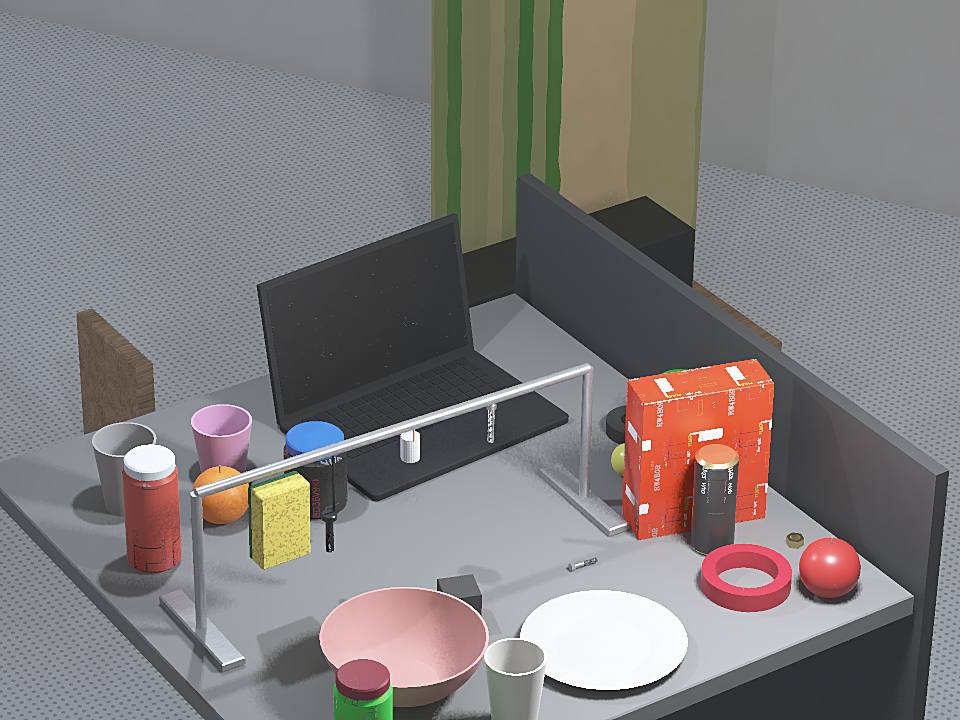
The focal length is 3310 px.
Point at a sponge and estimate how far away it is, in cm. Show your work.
Position in the image: (279, 520)
Opposite edges: (279, 476), (279, 564)
Apparent size = 564 - 476 = 88 px
Real size ≈ 10.7 cm
Distance = focal length · real size / apparent size = 3310 · 10.7 / 88 = 402.5 cm
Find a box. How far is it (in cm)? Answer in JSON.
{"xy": [686, 427], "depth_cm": 399.3}
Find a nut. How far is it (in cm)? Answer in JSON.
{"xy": [795, 540], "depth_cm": 404.4}
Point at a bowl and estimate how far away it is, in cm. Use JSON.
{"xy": [409, 640], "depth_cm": 385.4}
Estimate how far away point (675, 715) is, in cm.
454.6
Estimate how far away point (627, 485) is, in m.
4.07
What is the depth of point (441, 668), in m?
3.82
